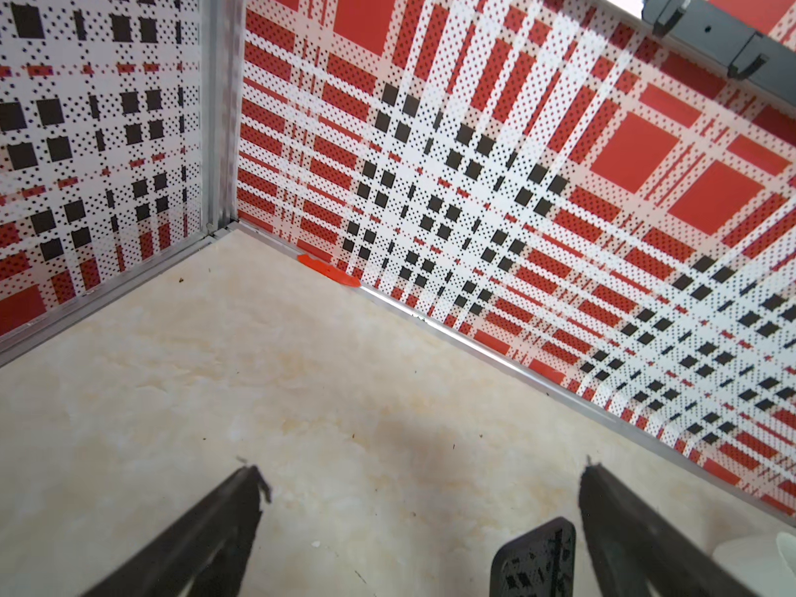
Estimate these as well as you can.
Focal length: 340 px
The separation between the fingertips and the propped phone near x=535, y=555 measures sixteen centimetres.
